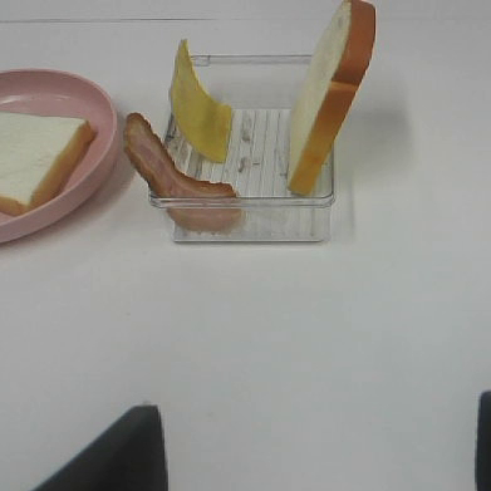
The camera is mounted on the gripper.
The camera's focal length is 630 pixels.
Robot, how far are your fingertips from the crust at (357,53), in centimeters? The fingertips are 32.7 centimeters from the crust at (357,53).
